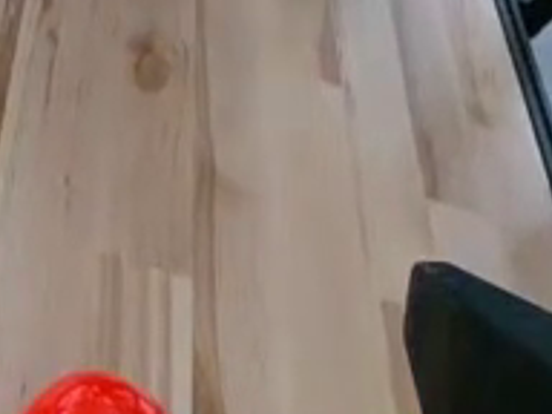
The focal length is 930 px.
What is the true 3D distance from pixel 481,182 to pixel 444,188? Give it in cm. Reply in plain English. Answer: The direct distance between pixel 481,182 and pixel 444,188 works out to 3.0 cm.
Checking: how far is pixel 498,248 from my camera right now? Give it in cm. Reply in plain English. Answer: Pixel 498,248 sits 51.3 cm from the camera.
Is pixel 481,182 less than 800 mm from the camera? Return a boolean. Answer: True
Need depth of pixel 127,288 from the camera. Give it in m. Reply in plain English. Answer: Measured from the camera, pixel 127,288 is 0.369 m away.
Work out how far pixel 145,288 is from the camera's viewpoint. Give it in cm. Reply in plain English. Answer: Measured from the camera, pixel 145,288 is 37.3 cm away.
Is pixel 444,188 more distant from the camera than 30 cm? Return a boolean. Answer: True
